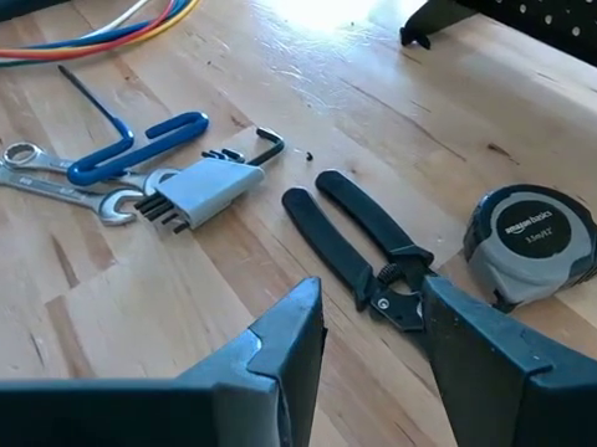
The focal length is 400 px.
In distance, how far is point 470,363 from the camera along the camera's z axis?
0.07 meters

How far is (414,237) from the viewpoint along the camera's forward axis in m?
0.24

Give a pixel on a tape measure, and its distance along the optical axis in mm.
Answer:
[534, 242], 188 mm

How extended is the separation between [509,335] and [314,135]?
252 mm

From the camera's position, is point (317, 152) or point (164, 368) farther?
point (317, 152)

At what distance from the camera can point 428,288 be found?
95 mm

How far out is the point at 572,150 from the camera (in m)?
0.27

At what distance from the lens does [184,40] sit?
0.41 metres

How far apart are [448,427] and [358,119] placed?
0.22m

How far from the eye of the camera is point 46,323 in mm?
231

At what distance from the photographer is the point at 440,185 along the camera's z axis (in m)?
0.26

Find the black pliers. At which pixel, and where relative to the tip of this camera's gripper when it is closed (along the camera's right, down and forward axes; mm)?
[331, 245], offset (-1, -6, 124)

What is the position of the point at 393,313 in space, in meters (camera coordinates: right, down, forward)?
(0.048, 0.045, 0.199)

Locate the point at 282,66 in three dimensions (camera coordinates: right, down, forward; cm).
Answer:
(-1.3, -14.2, 36.7)

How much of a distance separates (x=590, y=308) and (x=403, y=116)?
18.3 centimetres

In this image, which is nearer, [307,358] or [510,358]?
[510,358]

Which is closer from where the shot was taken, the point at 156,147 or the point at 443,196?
the point at 443,196

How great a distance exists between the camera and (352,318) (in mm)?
210

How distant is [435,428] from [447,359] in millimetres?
114
